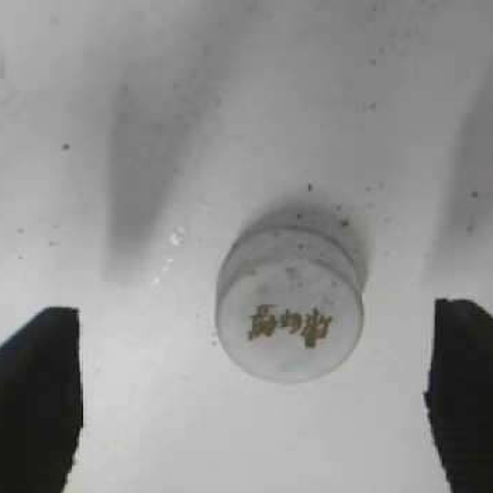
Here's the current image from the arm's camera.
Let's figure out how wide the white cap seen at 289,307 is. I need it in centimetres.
Maybe 2.7 centimetres.
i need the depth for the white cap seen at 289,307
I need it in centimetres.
It's 12.9 centimetres away.
